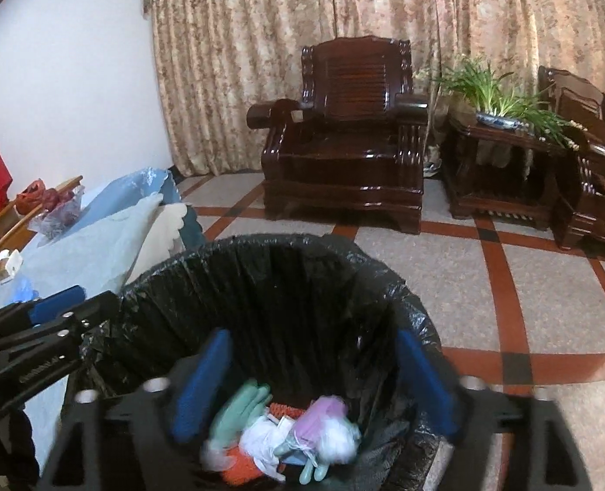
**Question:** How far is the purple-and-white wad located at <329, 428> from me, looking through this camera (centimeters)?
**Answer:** 27.2 centimeters

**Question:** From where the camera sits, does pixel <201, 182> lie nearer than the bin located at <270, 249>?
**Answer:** No

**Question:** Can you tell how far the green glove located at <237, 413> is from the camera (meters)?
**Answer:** 0.324 meters

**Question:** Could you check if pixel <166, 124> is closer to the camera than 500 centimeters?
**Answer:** Yes

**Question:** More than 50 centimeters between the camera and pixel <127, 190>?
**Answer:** Yes

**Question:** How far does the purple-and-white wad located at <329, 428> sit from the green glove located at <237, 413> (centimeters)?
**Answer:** 13.9 centimeters

